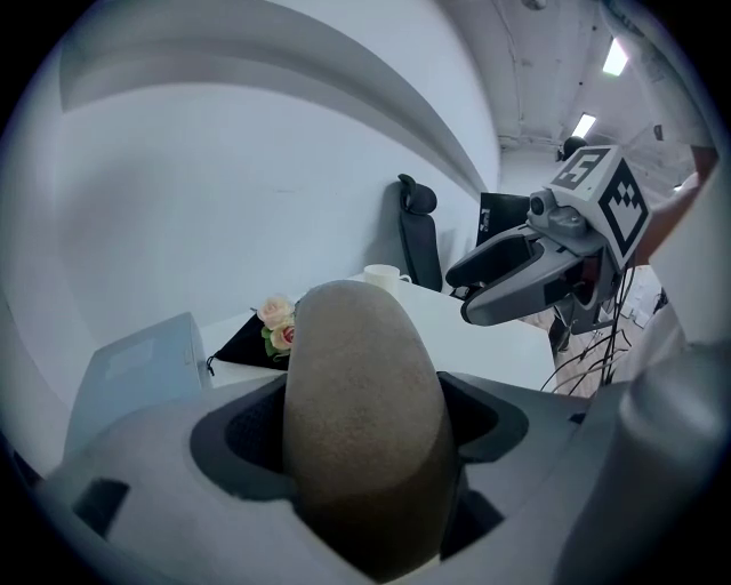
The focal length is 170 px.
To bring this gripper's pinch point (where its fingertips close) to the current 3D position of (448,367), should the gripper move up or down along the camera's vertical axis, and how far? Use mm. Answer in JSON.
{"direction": "down", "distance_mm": 76}

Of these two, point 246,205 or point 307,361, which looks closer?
point 307,361

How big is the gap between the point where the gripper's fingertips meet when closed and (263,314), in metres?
0.143

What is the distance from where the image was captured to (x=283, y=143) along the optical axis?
14.18 inches

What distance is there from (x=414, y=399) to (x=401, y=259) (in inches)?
36.77

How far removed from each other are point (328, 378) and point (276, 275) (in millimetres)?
482

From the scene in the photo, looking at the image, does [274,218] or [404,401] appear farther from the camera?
[274,218]

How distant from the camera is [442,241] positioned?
139.5 cm

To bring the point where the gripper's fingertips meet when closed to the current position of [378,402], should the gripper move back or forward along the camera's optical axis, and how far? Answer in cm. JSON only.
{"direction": "back", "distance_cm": 5.2}

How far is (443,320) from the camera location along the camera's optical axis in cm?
39.5

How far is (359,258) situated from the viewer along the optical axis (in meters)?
0.710

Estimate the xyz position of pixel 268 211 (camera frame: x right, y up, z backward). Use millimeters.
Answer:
(-260, 208, -401)

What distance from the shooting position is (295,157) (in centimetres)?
39.9

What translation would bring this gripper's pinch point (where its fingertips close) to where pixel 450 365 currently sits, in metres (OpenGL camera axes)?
(0.134, -0.074, -0.153)

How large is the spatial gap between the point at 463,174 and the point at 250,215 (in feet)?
6.609

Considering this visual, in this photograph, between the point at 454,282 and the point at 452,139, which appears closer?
the point at 454,282

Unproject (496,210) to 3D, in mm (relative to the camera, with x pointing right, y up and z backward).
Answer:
(941, 576, -1021)

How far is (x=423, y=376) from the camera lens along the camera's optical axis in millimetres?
72

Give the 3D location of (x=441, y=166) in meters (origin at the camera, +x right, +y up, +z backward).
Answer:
(0.562, 0.935, -1.082)

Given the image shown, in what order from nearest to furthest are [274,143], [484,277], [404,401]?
[404,401]
[484,277]
[274,143]

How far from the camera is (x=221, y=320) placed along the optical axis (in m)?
0.363

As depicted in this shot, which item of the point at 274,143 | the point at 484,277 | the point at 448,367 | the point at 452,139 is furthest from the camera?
the point at 452,139

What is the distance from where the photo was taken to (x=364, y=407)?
0.184 ft

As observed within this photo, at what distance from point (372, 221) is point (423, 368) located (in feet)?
2.356

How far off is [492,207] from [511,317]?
1386 millimetres

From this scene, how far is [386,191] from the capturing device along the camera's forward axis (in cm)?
72.6

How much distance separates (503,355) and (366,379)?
1.186 feet
